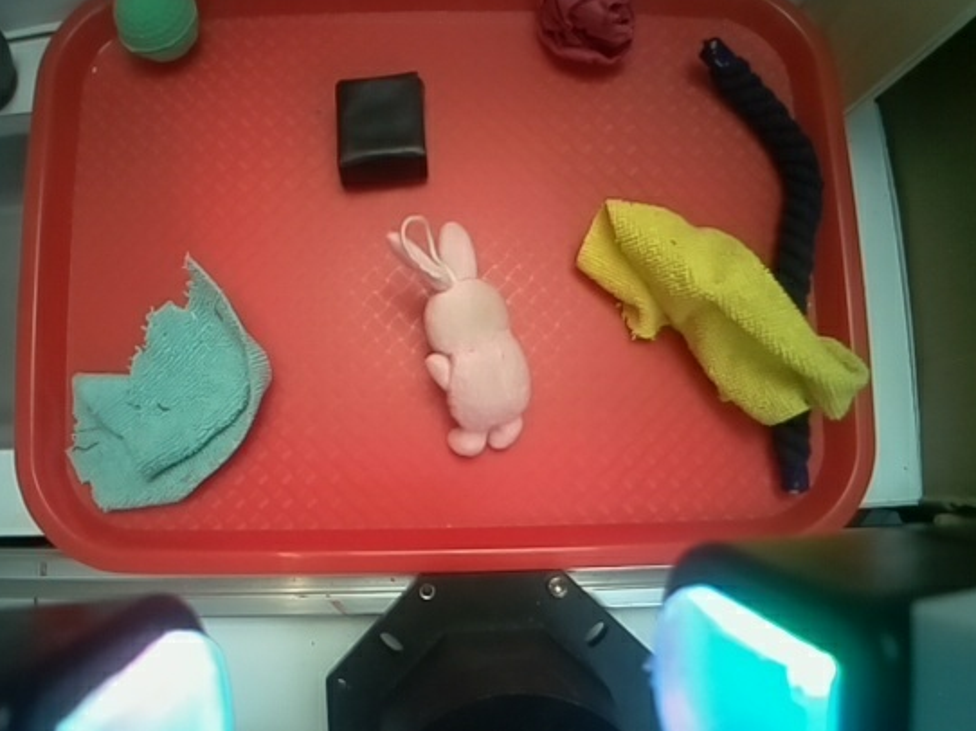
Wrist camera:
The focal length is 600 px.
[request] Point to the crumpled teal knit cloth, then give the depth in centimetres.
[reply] (162, 395), 27.0cm
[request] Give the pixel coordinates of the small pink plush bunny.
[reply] (474, 350)
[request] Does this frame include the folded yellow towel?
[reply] Yes
